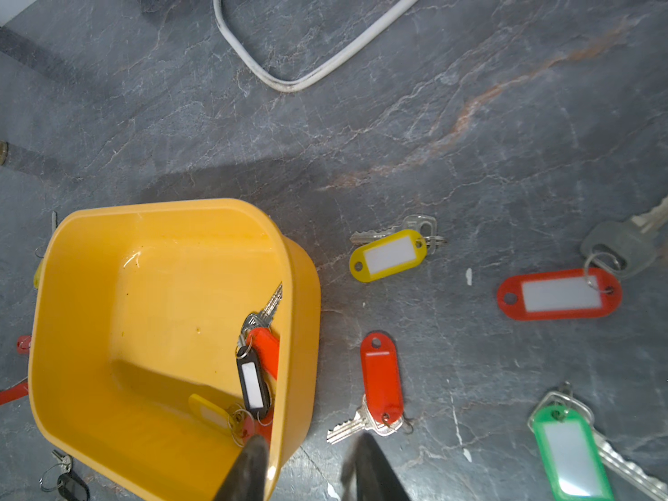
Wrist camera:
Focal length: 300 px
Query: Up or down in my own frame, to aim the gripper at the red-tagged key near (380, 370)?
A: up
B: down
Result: B: down
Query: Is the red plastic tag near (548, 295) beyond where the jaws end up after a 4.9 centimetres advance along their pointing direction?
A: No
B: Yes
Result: B: Yes
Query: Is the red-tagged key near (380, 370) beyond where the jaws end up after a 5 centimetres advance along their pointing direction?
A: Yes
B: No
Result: A: Yes
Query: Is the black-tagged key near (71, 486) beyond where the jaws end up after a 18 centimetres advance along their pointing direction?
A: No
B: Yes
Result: A: No
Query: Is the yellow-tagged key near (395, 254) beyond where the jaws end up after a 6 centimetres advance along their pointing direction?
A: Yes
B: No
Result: A: Yes
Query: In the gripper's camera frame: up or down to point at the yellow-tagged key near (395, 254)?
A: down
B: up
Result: B: up
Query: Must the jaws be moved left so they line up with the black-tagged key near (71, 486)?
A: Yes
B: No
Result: A: Yes
